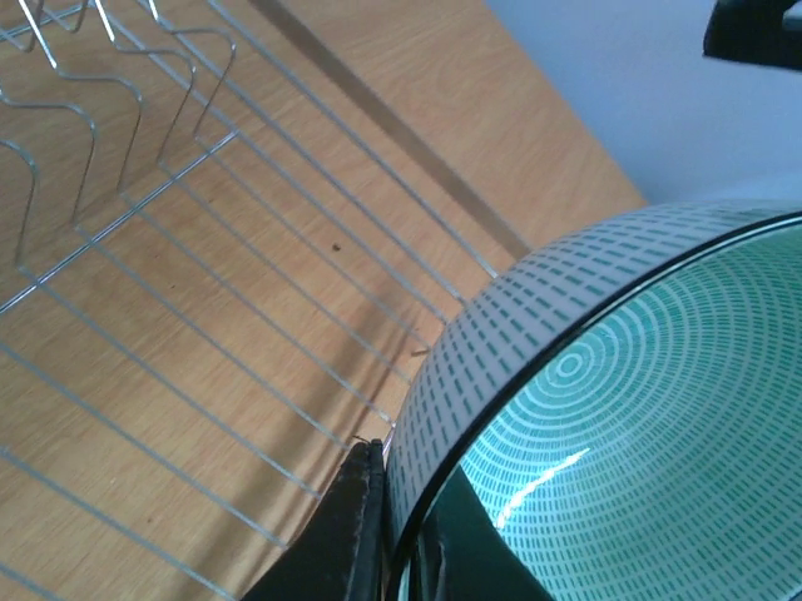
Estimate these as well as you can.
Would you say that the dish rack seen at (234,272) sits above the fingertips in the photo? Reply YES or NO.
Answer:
YES.
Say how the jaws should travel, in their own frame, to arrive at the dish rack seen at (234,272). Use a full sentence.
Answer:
It's 0.105 metres to the left, 0.047 metres down and 0.208 metres forward in the gripper's frame.
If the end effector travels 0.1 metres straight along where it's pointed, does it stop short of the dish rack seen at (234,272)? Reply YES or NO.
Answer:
YES
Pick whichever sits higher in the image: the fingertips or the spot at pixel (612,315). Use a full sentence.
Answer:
The spot at pixel (612,315) is higher in the image.
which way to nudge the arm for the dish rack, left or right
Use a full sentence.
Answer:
In this image, the dish rack sits on the gripper's left.
